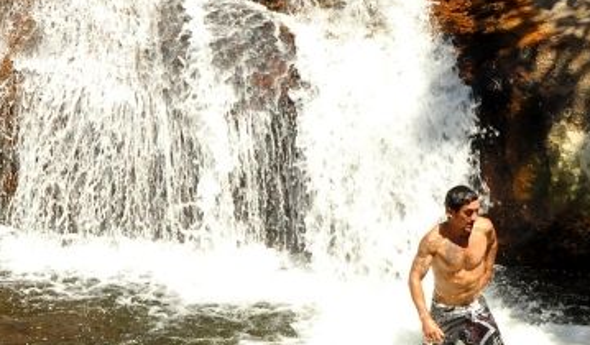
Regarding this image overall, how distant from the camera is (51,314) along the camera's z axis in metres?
8.07

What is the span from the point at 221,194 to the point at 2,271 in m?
1.94

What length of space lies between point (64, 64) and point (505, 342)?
16.2ft

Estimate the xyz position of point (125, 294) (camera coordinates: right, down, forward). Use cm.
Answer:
(-131, 95, 847)

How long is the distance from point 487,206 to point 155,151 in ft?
9.70

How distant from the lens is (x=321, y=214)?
9406mm

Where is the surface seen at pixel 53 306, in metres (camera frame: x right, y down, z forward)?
(-1.81, 1.01, 8.22)

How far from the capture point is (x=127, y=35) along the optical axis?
34.2ft

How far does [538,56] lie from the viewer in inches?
356

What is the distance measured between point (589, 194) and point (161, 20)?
4369 millimetres

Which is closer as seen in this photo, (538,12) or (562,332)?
(562,332)

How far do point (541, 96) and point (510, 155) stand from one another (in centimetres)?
54

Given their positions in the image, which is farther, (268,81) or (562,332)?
(268,81)

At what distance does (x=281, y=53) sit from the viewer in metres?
9.99

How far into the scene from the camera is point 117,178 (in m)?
9.78

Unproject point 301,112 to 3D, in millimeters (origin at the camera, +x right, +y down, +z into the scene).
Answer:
(58, -524, 9662)

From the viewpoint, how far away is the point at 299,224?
9.40m

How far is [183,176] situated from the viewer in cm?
966

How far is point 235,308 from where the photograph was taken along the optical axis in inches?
324

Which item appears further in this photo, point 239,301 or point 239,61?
point 239,61

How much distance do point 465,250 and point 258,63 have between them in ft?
12.3
